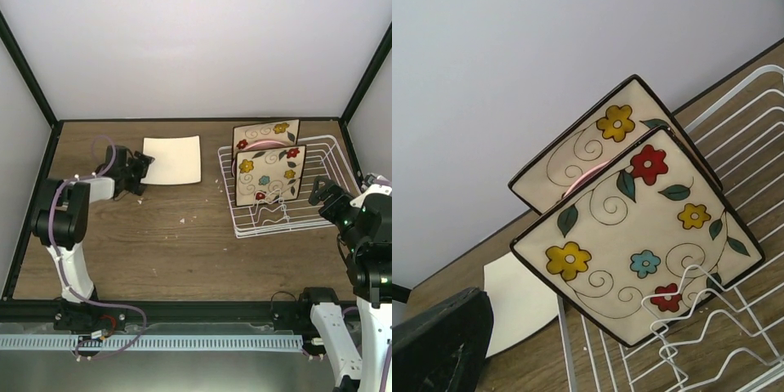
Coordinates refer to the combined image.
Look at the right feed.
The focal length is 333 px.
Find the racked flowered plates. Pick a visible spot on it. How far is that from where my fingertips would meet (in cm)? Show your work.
Where the fingertips would meet: at (644, 308), depth ≈ 9.5 cm
Racked flowered plates: at (640, 239), depth ≈ 36.8 cm
Ahead = object depth - fingertip depth = 36.8 - 9.5 = 27.3 cm
Right of the fingertips ≈ 0.1 cm
Down from the fingertips ≈ 2.2 cm
Straight-line distance = sqrt(ahead^2 + right^2 + down^2) = sqrt(27.3^2 + 0.1^2 + 2.2^2) = 27.4 cm
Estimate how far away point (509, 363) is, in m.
0.569
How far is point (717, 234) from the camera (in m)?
0.372
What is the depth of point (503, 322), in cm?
60.0
